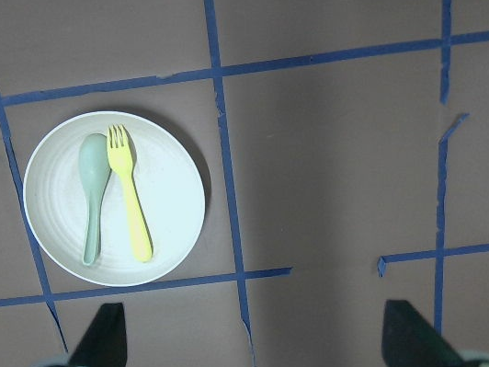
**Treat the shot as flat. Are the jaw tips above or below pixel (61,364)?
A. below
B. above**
B. above

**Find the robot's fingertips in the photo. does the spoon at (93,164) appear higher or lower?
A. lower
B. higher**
B. higher

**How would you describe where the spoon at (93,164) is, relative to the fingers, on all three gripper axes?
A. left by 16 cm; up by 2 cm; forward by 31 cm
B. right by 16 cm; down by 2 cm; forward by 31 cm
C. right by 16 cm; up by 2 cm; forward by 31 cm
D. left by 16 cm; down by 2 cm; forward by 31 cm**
A. left by 16 cm; up by 2 cm; forward by 31 cm

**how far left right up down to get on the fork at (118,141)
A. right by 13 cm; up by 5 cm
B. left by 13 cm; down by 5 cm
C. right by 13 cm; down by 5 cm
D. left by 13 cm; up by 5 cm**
D. left by 13 cm; up by 5 cm

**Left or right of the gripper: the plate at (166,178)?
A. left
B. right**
A. left

